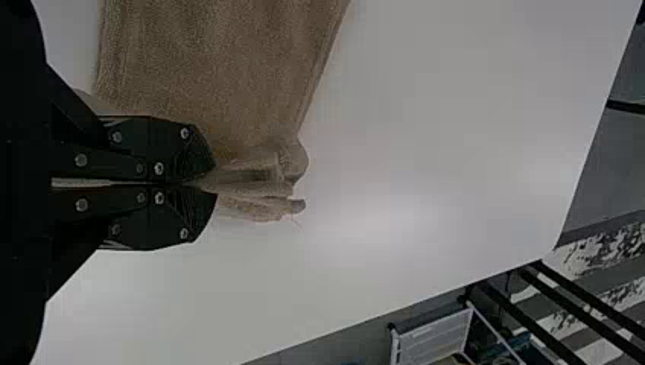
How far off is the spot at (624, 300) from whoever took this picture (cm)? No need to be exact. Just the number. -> 326
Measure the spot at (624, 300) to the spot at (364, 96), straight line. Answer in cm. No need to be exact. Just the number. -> 431
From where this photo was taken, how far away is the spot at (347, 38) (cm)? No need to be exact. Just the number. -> 32
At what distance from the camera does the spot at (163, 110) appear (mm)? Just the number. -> 272
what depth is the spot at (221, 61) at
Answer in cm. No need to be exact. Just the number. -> 27
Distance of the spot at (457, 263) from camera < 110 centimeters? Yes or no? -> yes
